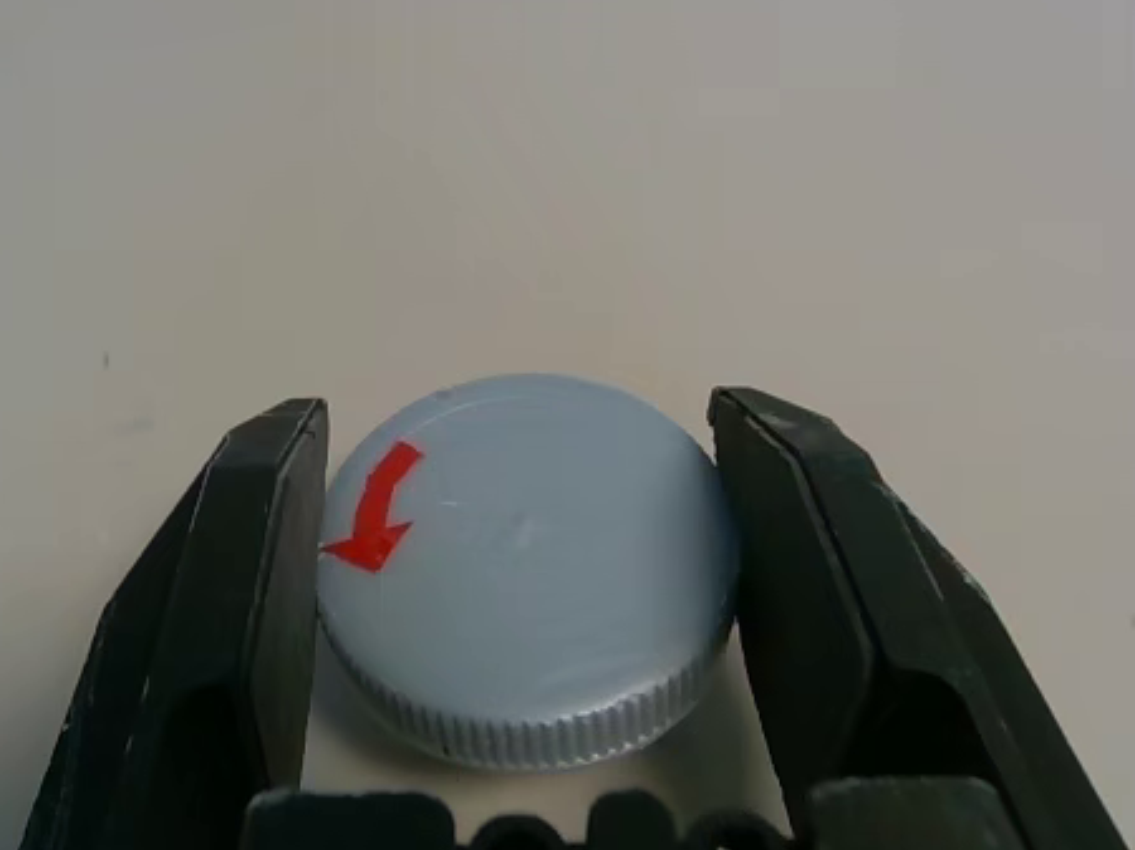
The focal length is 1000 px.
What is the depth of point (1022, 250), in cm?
15.4
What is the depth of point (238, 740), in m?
0.078
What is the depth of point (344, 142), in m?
0.200
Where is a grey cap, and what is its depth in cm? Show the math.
Position in the image: (525, 568)
Endpoints: (528, 374), (528, 770)
Span in the image = 770 - 374 = 396 px
Actual span ~ 4.7 cm
Depth = focal length * actual span / span in the image = 1000 * 4.7 / 396 = 11.9 cm
